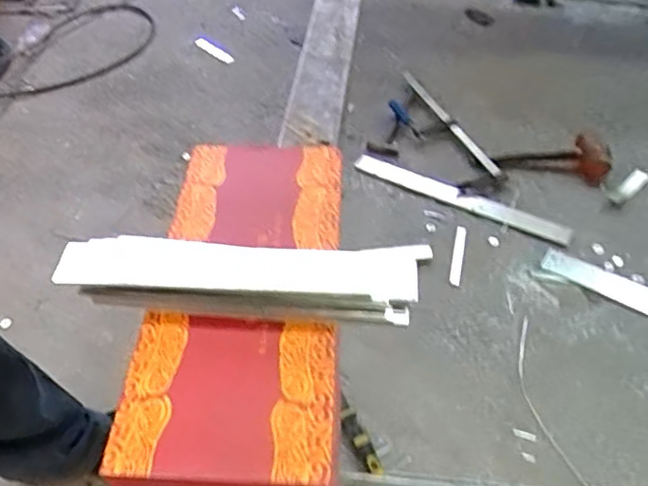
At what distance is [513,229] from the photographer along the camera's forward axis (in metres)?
1.25

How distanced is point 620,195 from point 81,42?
5.214 ft

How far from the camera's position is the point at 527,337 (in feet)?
3.54

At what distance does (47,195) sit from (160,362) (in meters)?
1.08

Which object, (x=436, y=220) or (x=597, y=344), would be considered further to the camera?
(x=436, y=220)

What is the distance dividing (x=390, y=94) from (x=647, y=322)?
0.81 m

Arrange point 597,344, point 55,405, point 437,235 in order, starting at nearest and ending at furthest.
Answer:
1. point 55,405
2. point 597,344
3. point 437,235

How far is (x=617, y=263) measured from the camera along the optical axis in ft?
3.97

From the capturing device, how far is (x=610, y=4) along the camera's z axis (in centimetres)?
198.0

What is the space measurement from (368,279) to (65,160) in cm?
121.3

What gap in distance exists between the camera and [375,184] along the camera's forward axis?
4.408 ft

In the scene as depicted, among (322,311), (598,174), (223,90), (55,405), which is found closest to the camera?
(322,311)

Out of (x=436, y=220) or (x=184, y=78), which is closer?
(x=436, y=220)

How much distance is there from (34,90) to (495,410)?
145.3 cm

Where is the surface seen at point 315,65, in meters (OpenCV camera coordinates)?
(-0.013, -0.275, 0.902)

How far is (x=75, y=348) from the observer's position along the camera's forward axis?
1065 millimetres

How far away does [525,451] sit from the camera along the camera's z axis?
0.93 meters

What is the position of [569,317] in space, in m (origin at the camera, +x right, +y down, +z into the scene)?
(0.457, 0.139, 1.090)

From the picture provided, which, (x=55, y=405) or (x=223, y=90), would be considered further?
(x=223, y=90)

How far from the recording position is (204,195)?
1.803ft

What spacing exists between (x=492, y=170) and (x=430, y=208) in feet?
0.61

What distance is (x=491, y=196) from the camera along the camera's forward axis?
133.9 cm

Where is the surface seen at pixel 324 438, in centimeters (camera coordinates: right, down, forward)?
(0.0, 13.2, 39.3)
